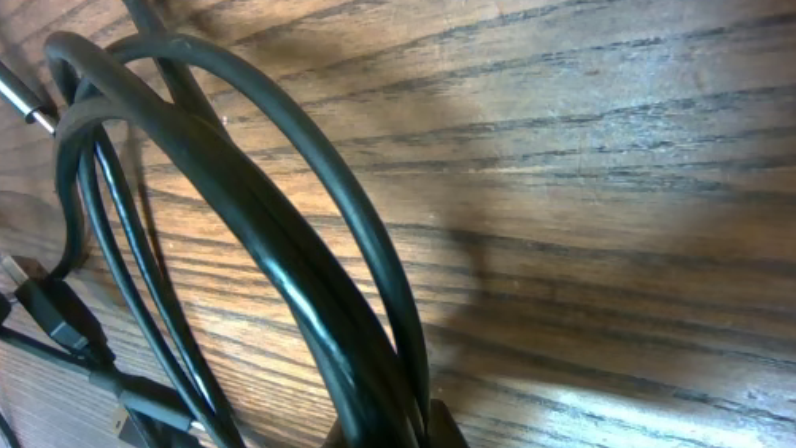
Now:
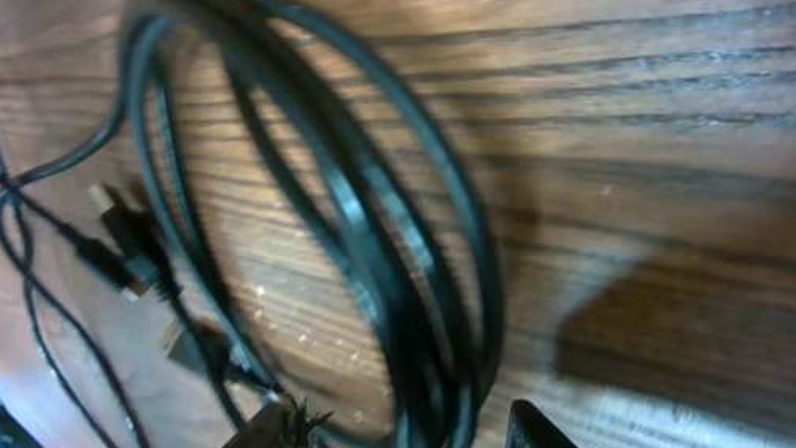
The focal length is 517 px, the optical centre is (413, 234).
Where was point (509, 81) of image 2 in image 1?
[233, 271]
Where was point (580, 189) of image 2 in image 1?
[280, 339]
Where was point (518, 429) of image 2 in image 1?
on the gripper
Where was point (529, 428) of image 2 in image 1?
on the gripper
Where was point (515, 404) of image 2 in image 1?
on the gripper
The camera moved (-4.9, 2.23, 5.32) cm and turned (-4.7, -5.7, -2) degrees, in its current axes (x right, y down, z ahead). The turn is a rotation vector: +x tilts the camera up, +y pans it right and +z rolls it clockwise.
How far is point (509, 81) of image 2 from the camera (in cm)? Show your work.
Match in image 1: (233, 271)
Lens distortion: small
Without the rotation = (233, 271) rotated by (4.7, 5.7, 2) degrees = (289, 223)
Shift in x = 289 − 509 = -220 px
Pixels from centre = 289 − 413 = -124 px
Depth = (focal length × move right − pixels from centre × move ahead) ÷ shift = (517 × (-4.9) − (-124) × 5.32) ÷ (-220) = (-2533.3 − (-659.68)) ÷ (-220) = -1873.62 ÷ (-220) = 8.5 cm
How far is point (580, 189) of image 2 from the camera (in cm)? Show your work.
Match in image 1: (280, 339)
Lens distortion: small
Without the rotation = (280, 339) rotated by (4.7, 5.7, 2) degrees = (332, 290)
Shift in x = 332 − 580 = -248 px
Pixels from centre = 332 − 413 = -81 px
Depth = (focal length × move right − pixels from centre × move ahead) ÷ shift = (517 × (-4.9) − (-81) × 5.32) ÷ (-248) = (-2533.3 − (-430.92)) ÷ (-248) = -2102.38 ÷ (-248) = 8.5 cm
